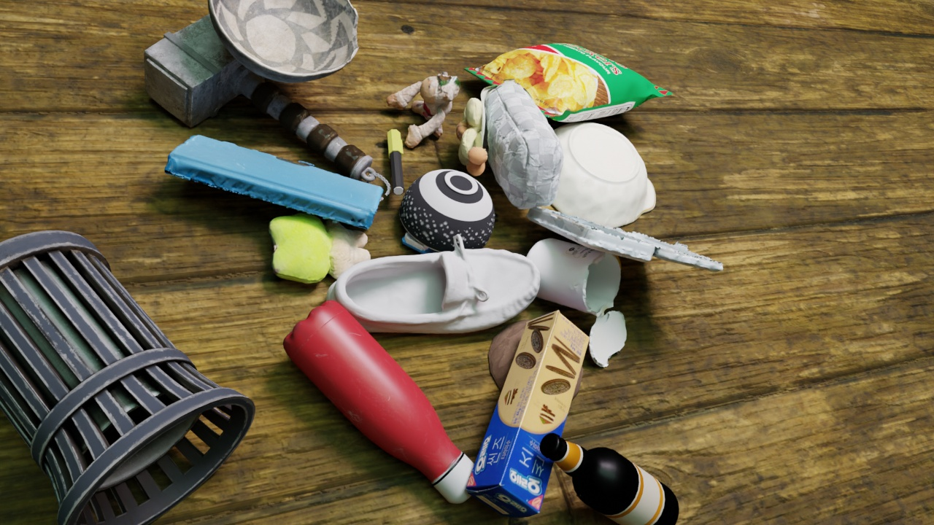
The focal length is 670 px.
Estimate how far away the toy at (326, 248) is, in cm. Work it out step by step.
Edges: (272, 255), (371, 255)
Physical span ≈ 11.2 cm
Span in the image = 371 - 272 = 99 px
Distance from the camera = focal length · physical span / span in the image = 670 · 11.2 / 99 = 75.8 cm
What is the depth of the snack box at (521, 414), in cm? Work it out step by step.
Edges: (565, 317), (500, 513)
Physical span ≈ 21.0 cm
Span in the image = √((565 - 500)² + (513 - 317)²) = 206 px
Distance from the camera = focal length · physical span / span in the image = 670 · 21.0 / 206 = 68.3 cm
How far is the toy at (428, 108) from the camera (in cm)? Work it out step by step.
Edges: (388, 105), (456, 76)
Physical span ≈ 10.1 cm
Span in the image = √((456 - 388)² + (105 - 76)²) = 74 px
Distance from the camera = focal length · physical span / span in the image = 670 · 10.1 / 74 = 91.4 cm
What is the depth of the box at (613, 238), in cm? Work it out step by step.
Edges: (527, 217), (723, 269)
Physical span ≈ 25.1 cm
Span in the image = √((723 - 527)² + (269 - 217)²) = 203 px
Distance from the camera = focal length · physical span / span in the image = 670 · 25.1 / 203 = 82.8 cm
